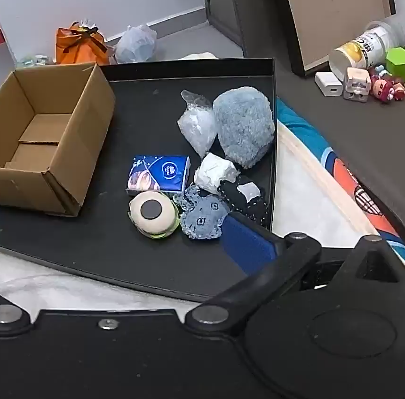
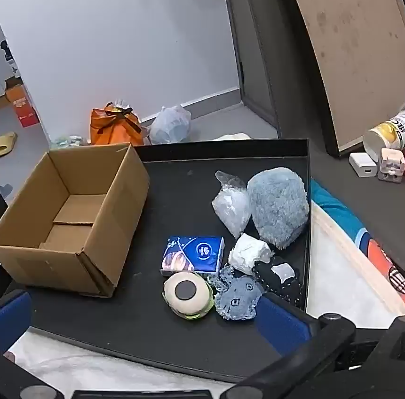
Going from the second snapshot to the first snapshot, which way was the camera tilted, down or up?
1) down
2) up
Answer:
1
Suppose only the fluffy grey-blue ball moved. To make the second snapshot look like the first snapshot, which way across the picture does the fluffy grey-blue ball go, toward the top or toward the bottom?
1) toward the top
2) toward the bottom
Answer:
1
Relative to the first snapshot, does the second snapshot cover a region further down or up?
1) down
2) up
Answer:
2
